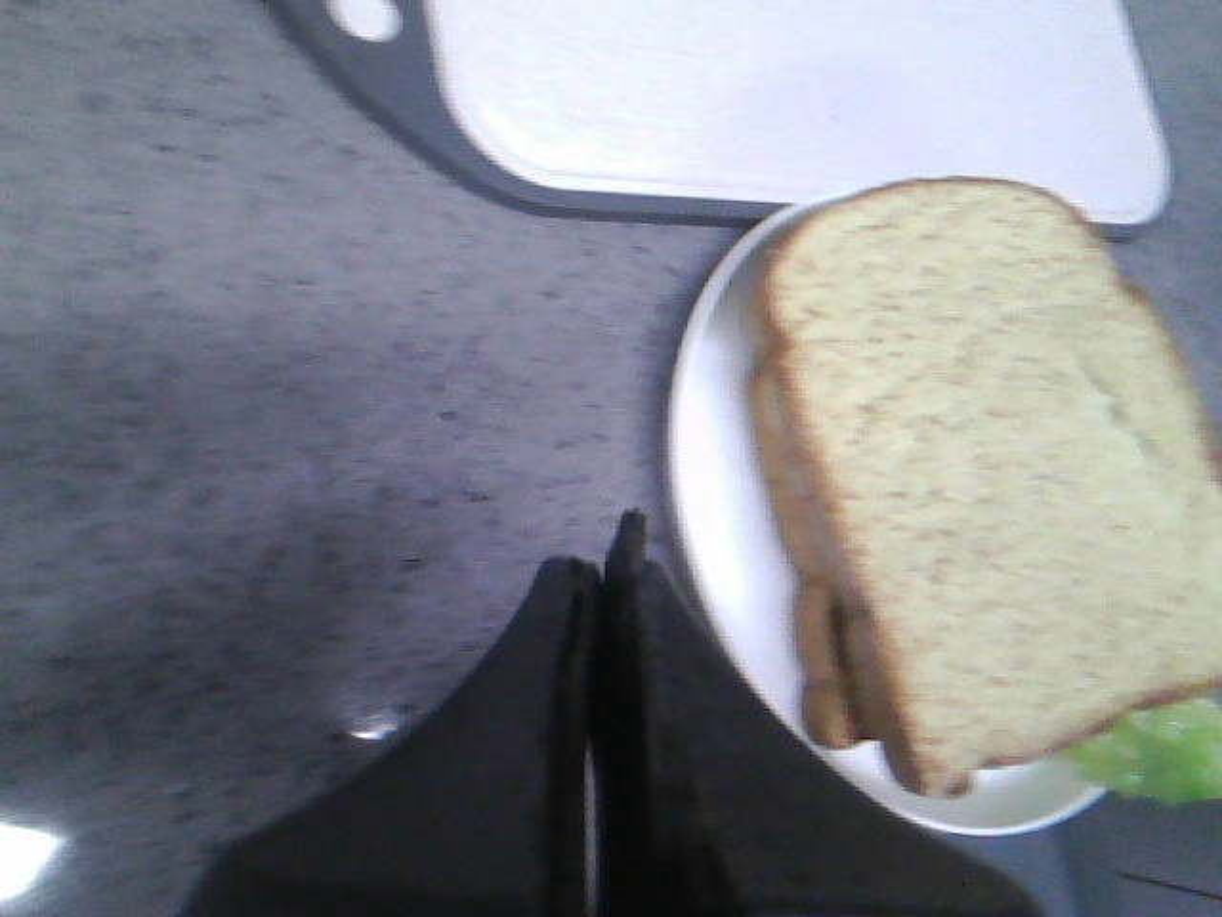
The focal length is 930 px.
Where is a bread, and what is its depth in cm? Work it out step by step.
Location: (990, 415)
Edges: (885, 187), (1090, 732)
Apparent size = √((1090 − 885)² + (732 − 187)²) = 582 px
Physical size ≈ 14.5 cm
Distance from the camera = focal length × physical size ÷ apparent size = 930 × 14.5 ÷ 582 = 23.2 cm
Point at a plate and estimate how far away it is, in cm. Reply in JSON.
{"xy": [739, 568], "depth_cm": 25.7}
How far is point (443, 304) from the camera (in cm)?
24.0
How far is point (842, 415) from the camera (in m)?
0.234
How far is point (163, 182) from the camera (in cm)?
21.6
